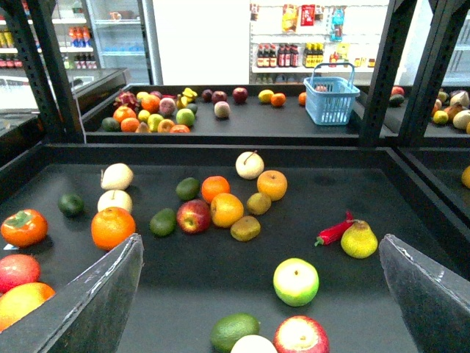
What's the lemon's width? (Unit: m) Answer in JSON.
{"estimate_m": 0.070}
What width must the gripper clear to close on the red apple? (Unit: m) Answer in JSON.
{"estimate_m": 0.079}
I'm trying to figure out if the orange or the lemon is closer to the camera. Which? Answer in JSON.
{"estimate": "lemon"}
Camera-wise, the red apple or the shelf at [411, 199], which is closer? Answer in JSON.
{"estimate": "red apple"}
